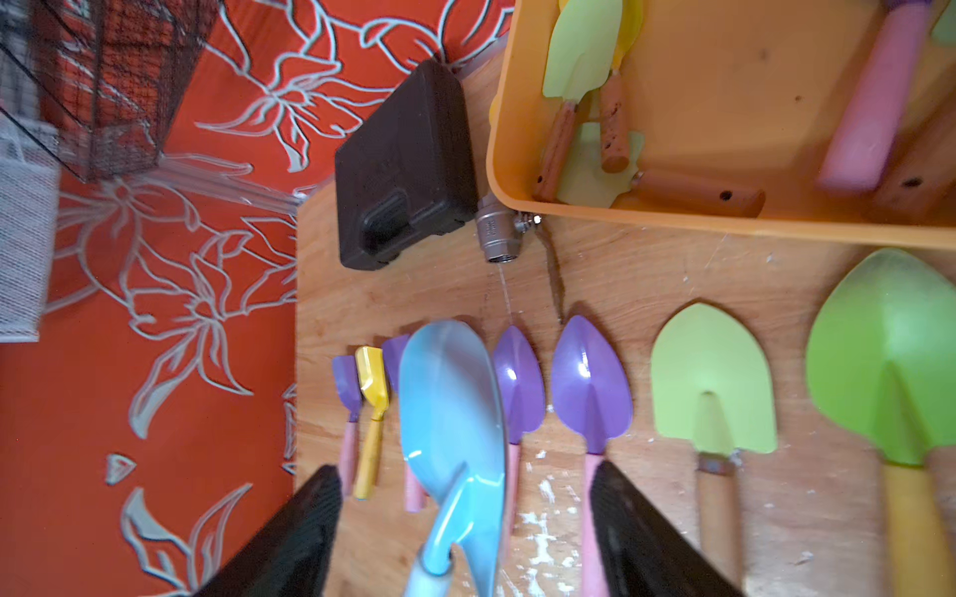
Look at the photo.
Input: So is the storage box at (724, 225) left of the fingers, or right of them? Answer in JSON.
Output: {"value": "right"}
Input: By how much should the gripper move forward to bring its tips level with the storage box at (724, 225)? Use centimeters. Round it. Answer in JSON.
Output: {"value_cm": 13}
